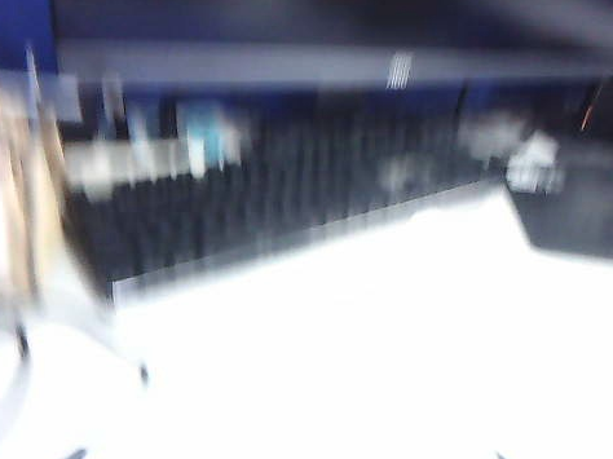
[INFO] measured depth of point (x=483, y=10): 57 centimetres
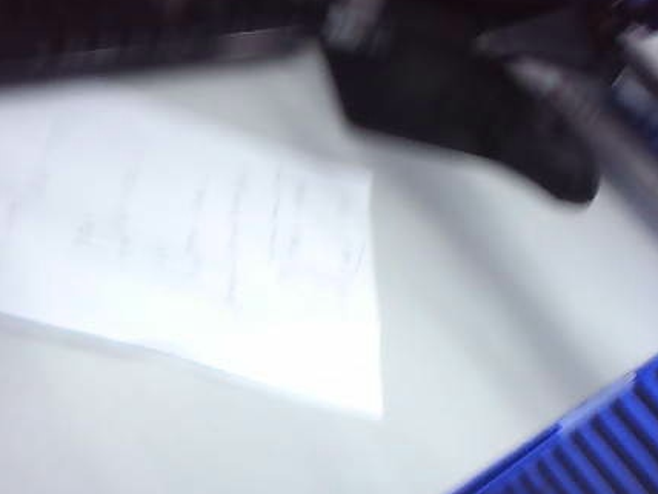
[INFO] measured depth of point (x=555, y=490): 126 centimetres
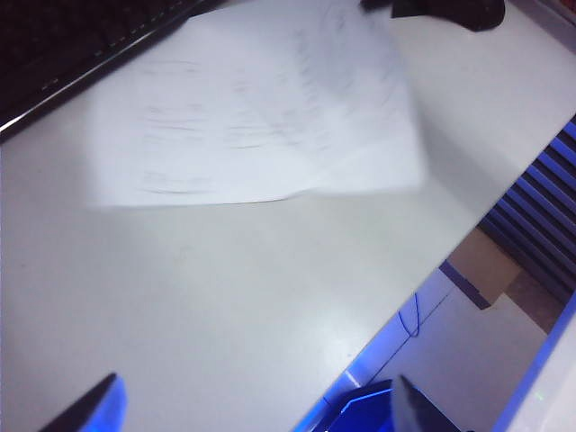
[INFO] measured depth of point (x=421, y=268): 35 centimetres
